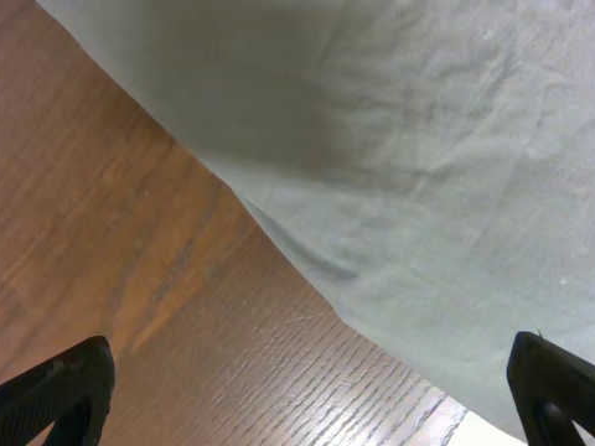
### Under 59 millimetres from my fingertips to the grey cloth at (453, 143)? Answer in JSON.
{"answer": false}

